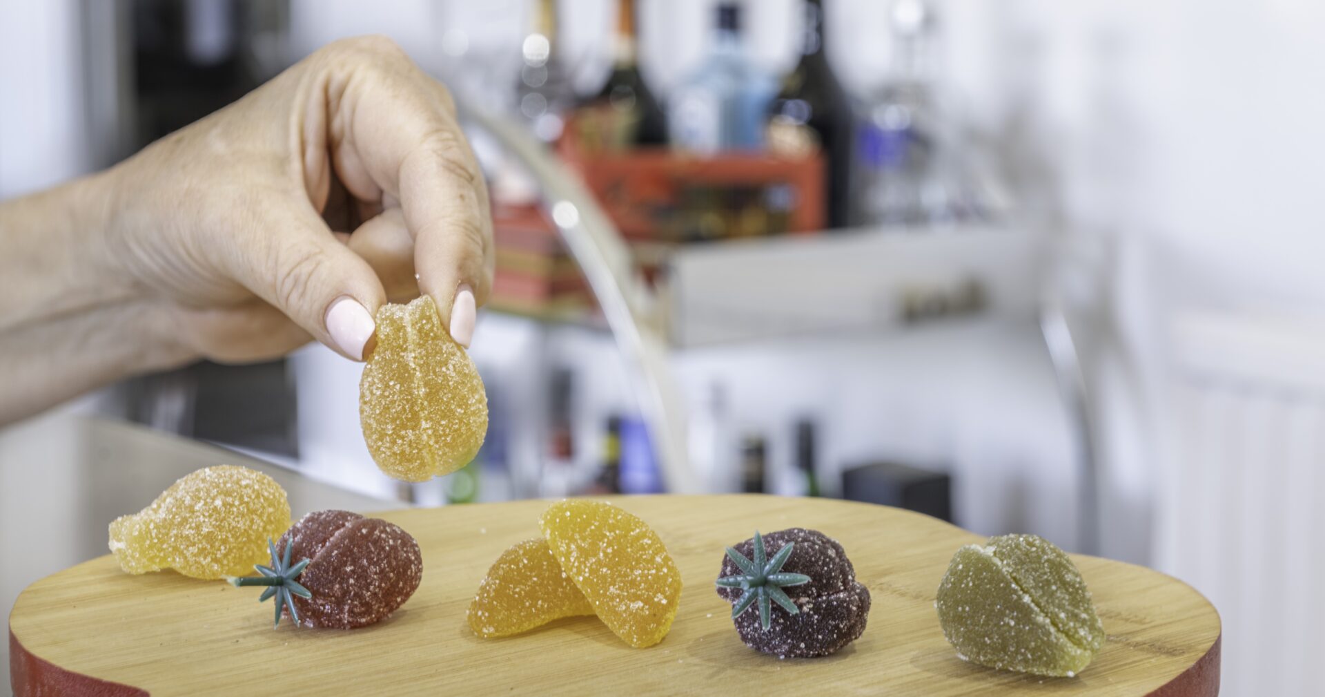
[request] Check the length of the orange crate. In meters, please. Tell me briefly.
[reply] I'd say 0.33 m.
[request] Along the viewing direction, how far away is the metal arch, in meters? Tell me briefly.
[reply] It's roughly 2.12 m from the lens.
